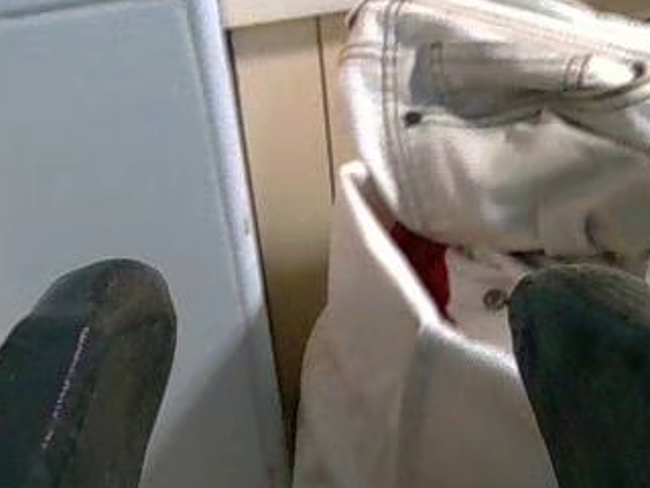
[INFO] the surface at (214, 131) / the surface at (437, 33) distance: 12 centimeters
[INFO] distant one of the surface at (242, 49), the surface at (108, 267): the surface at (242, 49)
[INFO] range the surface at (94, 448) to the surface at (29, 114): 26 centimeters
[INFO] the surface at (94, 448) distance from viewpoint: 7 centimeters
